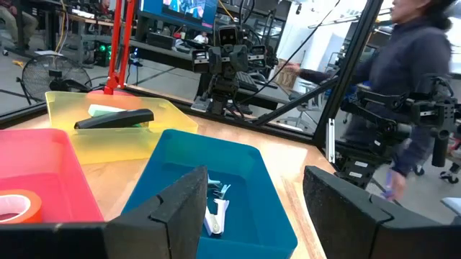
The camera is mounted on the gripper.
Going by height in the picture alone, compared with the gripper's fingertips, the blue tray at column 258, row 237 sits lower.
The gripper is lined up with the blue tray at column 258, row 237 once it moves 26 millimeters right and 196 millimeters down.
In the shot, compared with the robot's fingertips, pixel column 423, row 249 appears lower.
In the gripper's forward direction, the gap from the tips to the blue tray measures 161 millimeters.
